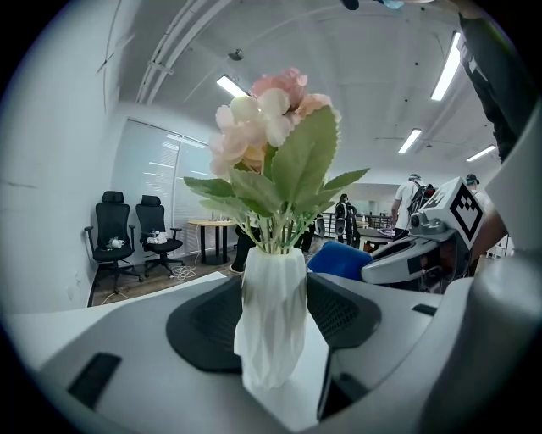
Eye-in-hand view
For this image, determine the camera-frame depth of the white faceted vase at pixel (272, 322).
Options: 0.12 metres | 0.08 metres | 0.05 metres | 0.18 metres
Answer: 0.08 metres
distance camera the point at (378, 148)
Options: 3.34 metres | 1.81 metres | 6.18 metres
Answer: 3.34 metres
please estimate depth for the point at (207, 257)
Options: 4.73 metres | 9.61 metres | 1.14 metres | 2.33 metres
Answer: 2.33 metres
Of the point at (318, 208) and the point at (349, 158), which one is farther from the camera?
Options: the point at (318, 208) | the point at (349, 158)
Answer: the point at (349, 158)
